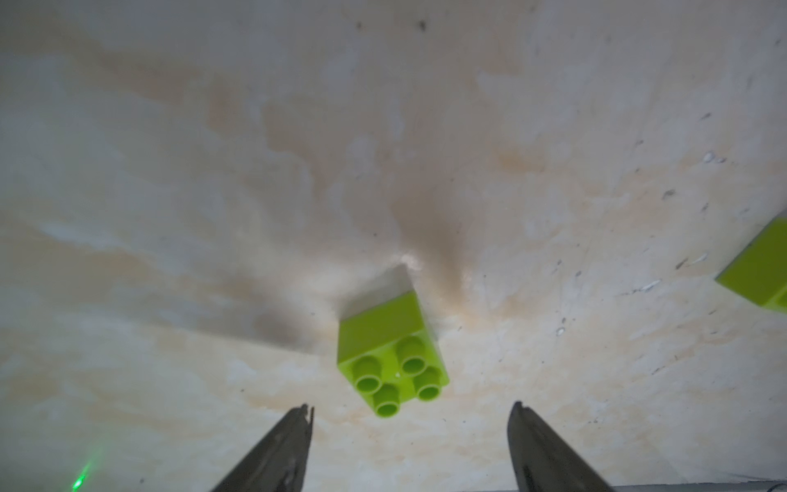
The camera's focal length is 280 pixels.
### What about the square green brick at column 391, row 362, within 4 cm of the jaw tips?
yes

